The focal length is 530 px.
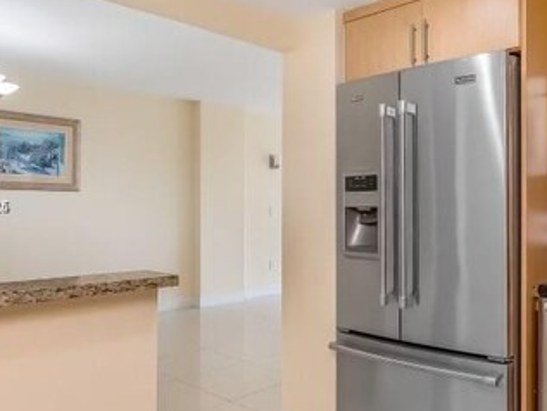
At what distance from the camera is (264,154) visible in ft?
24.0

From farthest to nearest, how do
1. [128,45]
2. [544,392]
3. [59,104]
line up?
[59,104]
[128,45]
[544,392]

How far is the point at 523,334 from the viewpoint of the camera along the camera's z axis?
196 centimetres

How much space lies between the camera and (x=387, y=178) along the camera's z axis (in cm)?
223

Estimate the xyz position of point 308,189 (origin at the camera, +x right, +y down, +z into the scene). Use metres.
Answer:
(0.19, -0.09, 2.75)

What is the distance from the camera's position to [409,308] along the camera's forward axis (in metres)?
2.21

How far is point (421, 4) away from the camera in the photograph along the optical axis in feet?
7.58

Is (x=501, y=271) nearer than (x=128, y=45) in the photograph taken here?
Yes

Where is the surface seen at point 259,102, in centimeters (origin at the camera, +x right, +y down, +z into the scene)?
(-15, -126, 657)

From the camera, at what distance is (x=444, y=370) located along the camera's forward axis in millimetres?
2064

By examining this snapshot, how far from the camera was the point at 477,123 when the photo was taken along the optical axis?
2.01 meters

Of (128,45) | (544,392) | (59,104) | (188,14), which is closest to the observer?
(544,392)

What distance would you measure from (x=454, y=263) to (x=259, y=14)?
1.56 metres

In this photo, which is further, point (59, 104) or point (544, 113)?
point (59, 104)

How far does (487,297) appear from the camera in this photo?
6.48ft

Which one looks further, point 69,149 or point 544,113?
point 69,149

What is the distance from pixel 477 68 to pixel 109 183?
4677mm

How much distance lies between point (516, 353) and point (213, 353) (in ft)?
10.2

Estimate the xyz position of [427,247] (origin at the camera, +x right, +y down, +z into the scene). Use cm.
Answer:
(65, 18, 216)

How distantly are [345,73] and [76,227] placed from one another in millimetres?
3953

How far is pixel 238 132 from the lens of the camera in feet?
22.7

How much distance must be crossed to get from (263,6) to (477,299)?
67.8 inches

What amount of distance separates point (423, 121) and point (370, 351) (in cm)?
105
